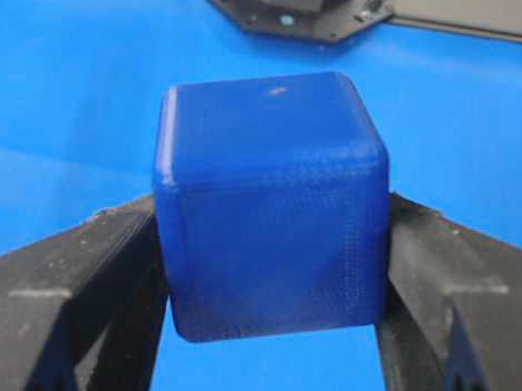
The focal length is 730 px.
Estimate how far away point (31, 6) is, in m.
0.621
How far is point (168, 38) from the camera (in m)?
0.627
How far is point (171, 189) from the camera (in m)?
0.111
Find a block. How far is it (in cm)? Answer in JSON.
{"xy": [270, 202], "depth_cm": 11.4}
